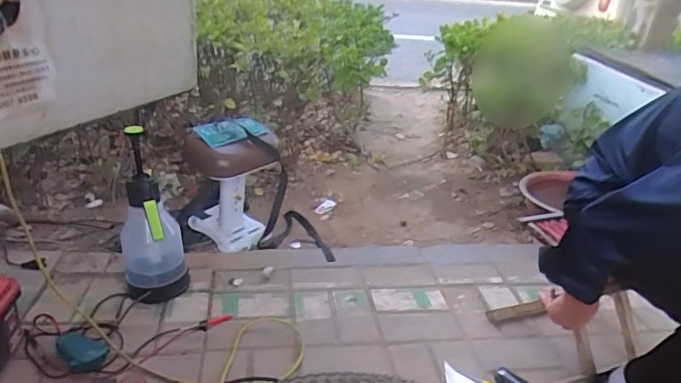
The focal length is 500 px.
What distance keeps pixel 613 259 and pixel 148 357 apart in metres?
0.899

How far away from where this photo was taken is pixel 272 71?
1.880 metres

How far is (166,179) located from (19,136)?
2.104 ft

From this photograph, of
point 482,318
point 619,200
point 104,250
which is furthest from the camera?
point 104,250

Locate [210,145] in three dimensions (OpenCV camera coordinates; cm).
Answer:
(-34.7, -12.3, 133.0)

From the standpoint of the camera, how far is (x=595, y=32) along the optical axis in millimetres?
2250

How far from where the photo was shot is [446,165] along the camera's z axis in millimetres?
2065

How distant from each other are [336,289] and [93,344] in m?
0.556

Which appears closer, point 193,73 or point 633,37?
point 193,73

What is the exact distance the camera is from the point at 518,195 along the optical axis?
1.812 m

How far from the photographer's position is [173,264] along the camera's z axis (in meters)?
1.171

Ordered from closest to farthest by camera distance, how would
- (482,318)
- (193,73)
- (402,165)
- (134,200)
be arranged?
(134,200), (482,318), (193,73), (402,165)

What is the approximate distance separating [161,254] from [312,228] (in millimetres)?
542

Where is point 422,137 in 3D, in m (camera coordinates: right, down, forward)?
(0.388, -0.254, 2.364)

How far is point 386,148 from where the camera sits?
2.172m

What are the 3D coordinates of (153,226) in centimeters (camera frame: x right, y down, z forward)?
(-40.7, 7.6, 108.5)

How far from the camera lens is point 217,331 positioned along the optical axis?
1100 millimetres

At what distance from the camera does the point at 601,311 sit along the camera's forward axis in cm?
126.3

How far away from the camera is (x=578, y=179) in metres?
0.957

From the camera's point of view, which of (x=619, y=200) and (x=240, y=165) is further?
(x=240, y=165)

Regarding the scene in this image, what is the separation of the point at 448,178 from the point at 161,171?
1087mm

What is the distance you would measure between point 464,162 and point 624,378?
47.79 inches

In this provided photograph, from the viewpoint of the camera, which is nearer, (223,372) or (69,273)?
(223,372)
